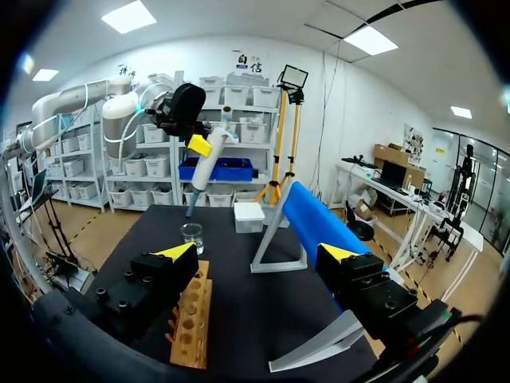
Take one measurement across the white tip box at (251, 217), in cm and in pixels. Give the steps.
True size ≈ 10.8 cm
Opposite edges: (234, 217), (264, 217)
Apparent size = 264 − 234 = 30 px
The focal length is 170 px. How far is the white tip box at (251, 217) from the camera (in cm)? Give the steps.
Depth = focal length × true size ÷ apparent size = 170 × 10.8 ÷ 30 = 61.2 cm
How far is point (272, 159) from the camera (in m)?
2.366
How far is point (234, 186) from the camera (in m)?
2.243
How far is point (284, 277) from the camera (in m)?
0.409
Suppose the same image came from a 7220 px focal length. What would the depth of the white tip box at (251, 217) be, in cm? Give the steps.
Depth = focal length × true size ÷ apparent size = 7220 × 10.8 ÷ 30 = 2599.2 cm
